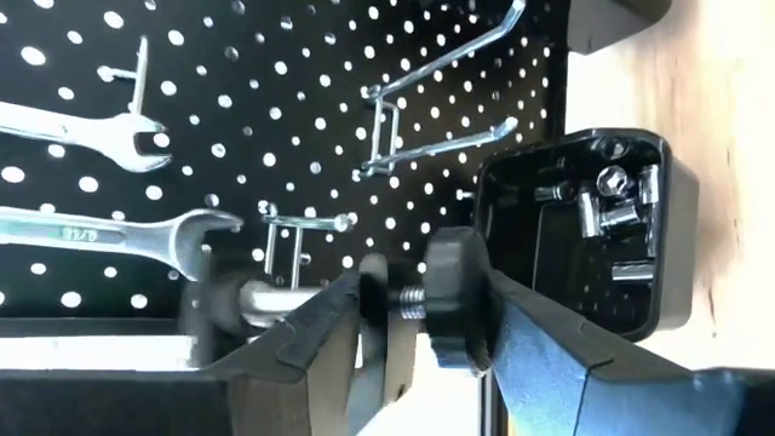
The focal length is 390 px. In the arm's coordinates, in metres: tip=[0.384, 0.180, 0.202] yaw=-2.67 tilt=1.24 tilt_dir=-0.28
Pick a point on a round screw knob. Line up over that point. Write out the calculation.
Round screw knob: at (458, 291)
Going straight down, the gripper lands at: (426, 289)
Error right in the picture ≈ 0.021 m
Error up in the picture ≈ -0.004 m
Picture right, in the arm's axes = (cos(yaw), sin(yaw)) = (cos(-2.67), sin(-2.67)) = (-0.891, -0.454)
Picture up, in the arm's axes = (-sin(yaw), cos(yaw)) = (0.454, -0.891)
Move = error right × picture right + error up × picture up = 0.021 × (-0.891, -0.454) + (-0.004) × (0.454, -0.891) = (-0.021, -0.006) m
Goal = tip + move = (0.384, 0.180) + (-0.021, -0.006) = (0.363, 0.174) m
Length of the move = √((-0.021)² + (-0.006)²) = 0.022 m
Lined up already (within 0.02 m)? 0.022 ≥ 0.02, so no
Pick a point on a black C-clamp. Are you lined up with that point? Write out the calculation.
Black C-clamp: at (437, 302)
Going straight down, the gripper lands at: (426, 289)
Error right in the picture ≈ 0.016 m
Error up in the picture ≈ -0.006 m
Picture right, in the arm's axes = (cos(yaw), sin(yaw)) = (cos(-2.67), sin(-2.67)) = (-0.891, -0.454)
Picture up, in the arm's axes = (-sin(yaw), cos(yaw)) = (0.454, -0.891)
Move = error right × picture right + error up × picture up = 0.016 × (-0.891, -0.454) + (-0.006) × (0.454, -0.891) = (-0.017, -0.002) m
Goal = tip + move = (0.384, 0.180) + (-0.017, -0.002) = (0.367, 0.178) m
Length of the move = √((-0.017)² + (-0.002)²) = 0.017 m
Lined up (within 0.02 m)? 0.017 < 0.02, so yes
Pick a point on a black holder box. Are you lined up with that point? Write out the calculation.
Black holder box: at (581, 230)
Going straight down, the gripper lands at: (426, 289)
Error right in the picture ≈ -0.054 m (as if seen from straight overhead; perspective puts the point's pixel right of the landing spot)
Error up in the picture ≈ 0.055 m
Picture right, in the arm's axes = (cos(yaw), sin(yaw)) = (cos(-2.67), sin(-2.67)) = (-0.891, -0.454)
Picture up, in the arm's axes = (-sin(yaw), cos(yaw)) = (0.454, -0.891)
Move = error right × picture right + error up × picture up = -0.054 × (-0.891, -0.454) + 0.055 × (0.454, -0.891) = (0.073, -0.024) m
Goal = tip + move = (0.384, 0.180) + (0.073, -0.024) = (0.457, 0.156) m
Length of the move = √(0.073² + (-0.024)²) = 0.077 m
Lined up (within 0.02 m)? 0.077 ≥ 0.02, so no
